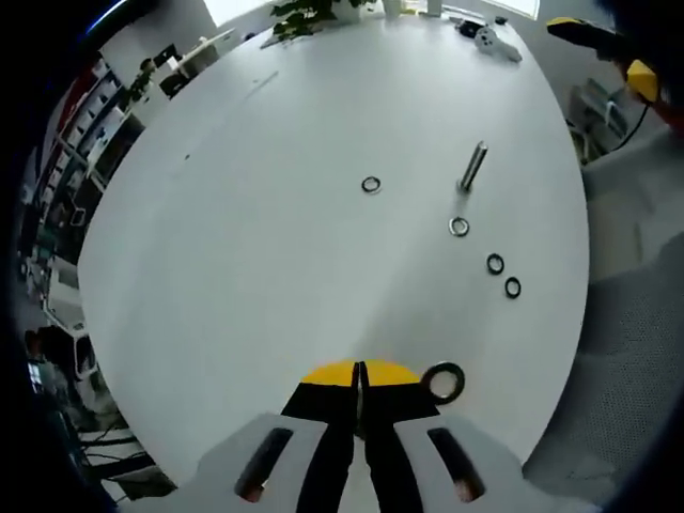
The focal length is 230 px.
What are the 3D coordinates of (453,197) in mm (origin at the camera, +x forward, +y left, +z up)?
(195, -93, 61)

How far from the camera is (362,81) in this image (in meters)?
0.273

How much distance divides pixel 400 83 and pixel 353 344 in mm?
354

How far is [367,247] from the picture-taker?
0.191m

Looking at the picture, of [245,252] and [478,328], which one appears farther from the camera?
[245,252]

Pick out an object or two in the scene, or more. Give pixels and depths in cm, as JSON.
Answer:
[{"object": "loose washer", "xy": [442, 381], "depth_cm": 15.0}, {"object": "white table", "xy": [267, 247], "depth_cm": 20.3}, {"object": "threaded stud", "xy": [472, 167], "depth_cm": 16.2}]

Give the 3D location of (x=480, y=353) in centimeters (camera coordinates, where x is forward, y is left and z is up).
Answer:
(15.2, -10.1, -7.4)

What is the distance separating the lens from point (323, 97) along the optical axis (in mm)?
268

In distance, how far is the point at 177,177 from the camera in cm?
26.7

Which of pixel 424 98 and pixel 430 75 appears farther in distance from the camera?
pixel 430 75

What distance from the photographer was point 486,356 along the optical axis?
0.151m

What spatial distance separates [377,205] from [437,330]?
0.119 meters

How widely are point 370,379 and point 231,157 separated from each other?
12.17 inches

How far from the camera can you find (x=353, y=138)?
231mm

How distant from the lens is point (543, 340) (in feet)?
0.472

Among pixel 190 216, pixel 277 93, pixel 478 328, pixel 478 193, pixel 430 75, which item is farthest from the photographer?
pixel 277 93

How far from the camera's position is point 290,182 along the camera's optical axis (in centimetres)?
22.3

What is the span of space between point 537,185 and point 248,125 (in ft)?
1.313
